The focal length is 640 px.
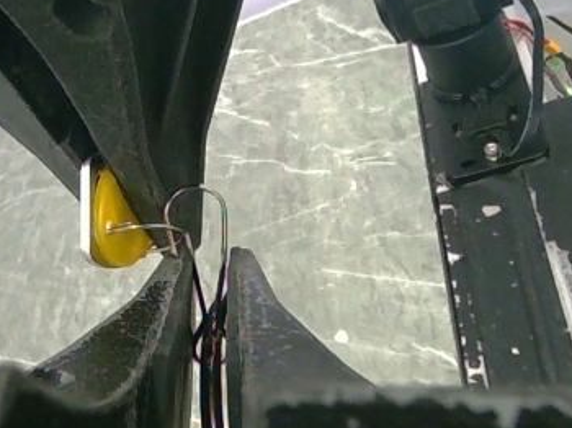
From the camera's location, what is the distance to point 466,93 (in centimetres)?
48.4

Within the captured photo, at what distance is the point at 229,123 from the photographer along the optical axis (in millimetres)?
631

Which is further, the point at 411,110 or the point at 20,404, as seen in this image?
the point at 411,110

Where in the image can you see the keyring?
(198, 213)

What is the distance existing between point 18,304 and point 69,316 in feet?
0.259

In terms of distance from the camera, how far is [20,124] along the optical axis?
11.6 cm

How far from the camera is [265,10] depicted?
79.4 cm

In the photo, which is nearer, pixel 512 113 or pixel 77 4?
pixel 77 4

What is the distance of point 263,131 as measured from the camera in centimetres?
59.9

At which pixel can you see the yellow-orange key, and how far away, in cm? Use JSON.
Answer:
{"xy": [111, 219], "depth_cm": 12.8}

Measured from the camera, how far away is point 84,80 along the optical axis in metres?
0.100

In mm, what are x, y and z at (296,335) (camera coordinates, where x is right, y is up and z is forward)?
(1, -17, 93)

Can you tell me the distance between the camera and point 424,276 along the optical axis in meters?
0.430

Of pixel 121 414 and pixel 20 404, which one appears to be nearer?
pixel 20 404

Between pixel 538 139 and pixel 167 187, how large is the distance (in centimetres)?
36.5

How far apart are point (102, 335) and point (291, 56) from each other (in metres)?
0.589

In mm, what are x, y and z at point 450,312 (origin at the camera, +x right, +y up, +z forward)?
(102, -61, 408)

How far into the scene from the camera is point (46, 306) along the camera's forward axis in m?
0.595

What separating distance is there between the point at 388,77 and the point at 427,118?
7.3 centimetres
